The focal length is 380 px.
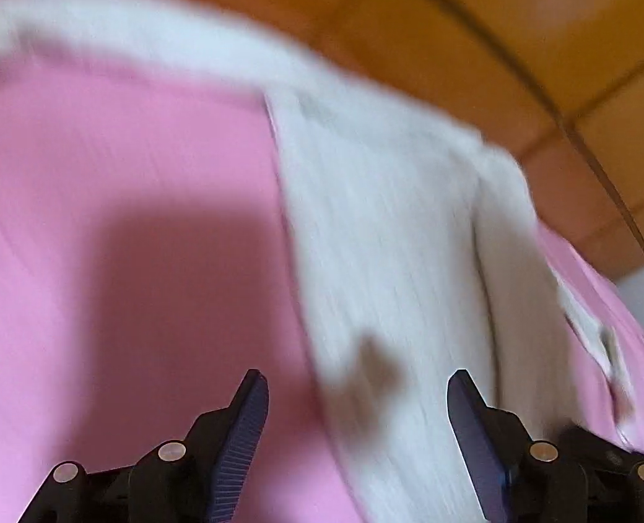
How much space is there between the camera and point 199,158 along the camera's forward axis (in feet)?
0.654

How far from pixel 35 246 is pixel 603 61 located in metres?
0.576

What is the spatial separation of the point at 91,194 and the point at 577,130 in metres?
0.574

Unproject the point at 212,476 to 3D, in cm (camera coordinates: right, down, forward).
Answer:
(-2.5, 4.5, 7.0)

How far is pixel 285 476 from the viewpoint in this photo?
138 mm

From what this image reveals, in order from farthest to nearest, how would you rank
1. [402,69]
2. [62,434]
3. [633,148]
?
[633,148], [402,69], [62,434]

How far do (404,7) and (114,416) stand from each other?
15.76 inches

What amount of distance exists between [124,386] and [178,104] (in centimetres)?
16.7

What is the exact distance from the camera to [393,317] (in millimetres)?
207

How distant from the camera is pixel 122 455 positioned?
10.8 centimetres

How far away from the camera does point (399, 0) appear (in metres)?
0.308

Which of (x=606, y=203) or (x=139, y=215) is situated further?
(x=606, y=203)

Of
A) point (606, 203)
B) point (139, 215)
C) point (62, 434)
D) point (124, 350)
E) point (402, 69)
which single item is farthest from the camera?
point (606, 203)

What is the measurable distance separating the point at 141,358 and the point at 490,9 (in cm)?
42.5

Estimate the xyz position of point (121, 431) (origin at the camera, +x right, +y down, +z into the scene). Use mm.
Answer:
(-73, 59, 112)

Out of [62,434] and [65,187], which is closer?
[62,434]

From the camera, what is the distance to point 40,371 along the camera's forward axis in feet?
0.346

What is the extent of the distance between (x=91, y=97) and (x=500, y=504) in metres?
0.253

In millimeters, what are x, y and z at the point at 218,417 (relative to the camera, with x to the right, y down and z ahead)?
(-27, 40, 90)

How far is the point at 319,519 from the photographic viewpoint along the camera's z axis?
0.437 feet

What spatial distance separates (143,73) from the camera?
0.673 feet

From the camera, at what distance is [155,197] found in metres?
0.171

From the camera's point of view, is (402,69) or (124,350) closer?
(124,350)
